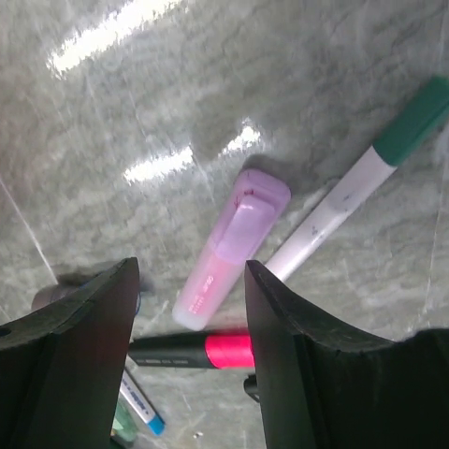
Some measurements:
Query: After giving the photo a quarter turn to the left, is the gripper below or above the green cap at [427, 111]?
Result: Below.
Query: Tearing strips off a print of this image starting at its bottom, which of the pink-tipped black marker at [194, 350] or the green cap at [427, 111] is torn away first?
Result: The pink-tipped black marker.
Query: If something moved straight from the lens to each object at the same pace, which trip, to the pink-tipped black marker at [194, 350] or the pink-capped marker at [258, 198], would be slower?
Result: The pink-tipped black marker.
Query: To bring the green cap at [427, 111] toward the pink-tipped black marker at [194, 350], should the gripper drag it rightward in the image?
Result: No.
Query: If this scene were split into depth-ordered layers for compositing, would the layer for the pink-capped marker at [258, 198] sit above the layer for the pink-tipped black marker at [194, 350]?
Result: Yes.
